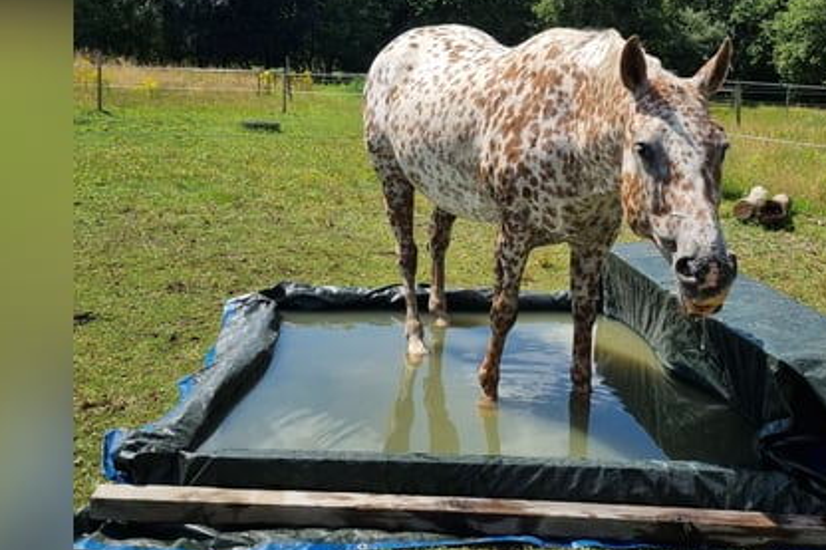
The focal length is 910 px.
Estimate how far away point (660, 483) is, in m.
3.315
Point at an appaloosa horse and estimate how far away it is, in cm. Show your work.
Position in the image: (547, 165)
Edge pixels: (364, 118), (713, 209)
Apparent size = √((713 - 364)² + (209 - 118)²) = 361 px
Real size ≈ 151.8 cm
Depth = focal length · real size / apparent size = 910 · 151.8 / 361 = 382.7 cm
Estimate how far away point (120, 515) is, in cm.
316.3
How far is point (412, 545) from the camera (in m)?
3.161
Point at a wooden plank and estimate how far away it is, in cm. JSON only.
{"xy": [471, 519], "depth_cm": 322.9}
